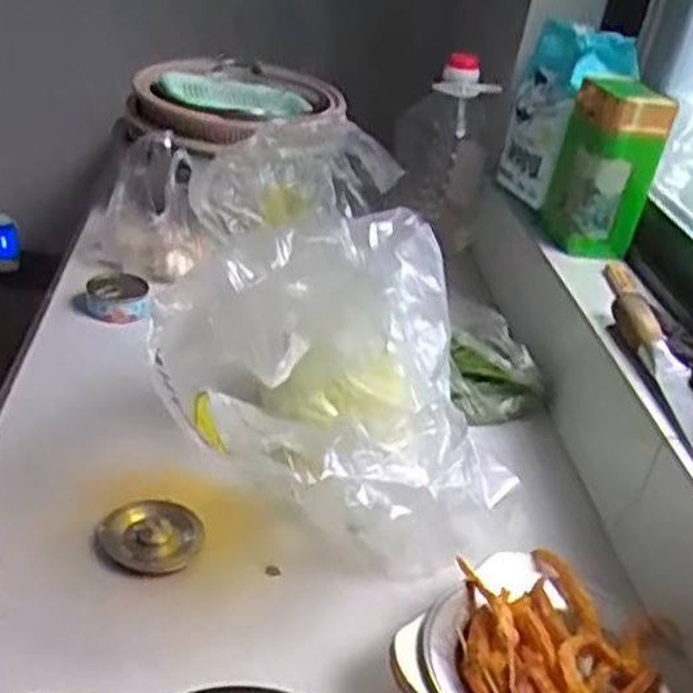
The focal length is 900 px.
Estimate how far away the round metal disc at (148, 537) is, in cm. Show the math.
Opposite edges: (94, 536), (204, 536)
Real size: about 8.8 cm
Size in pixels = 204 - 94 = 110 px
Depth = focal length * real size / size in pixels = 900 * 8.8 / 110 = 72.0 cm
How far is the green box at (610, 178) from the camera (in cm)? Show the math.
Opposite edges: (634, 79), (576, 256)
Real size: about 21.6 cm
Size in pixels = sqrt((634 - 576)^2 + (256 - 79)^2) = 186 px
Depth = focal length * real size / size in pixels = 900 * 21.6 / 186 = 104.5 cm
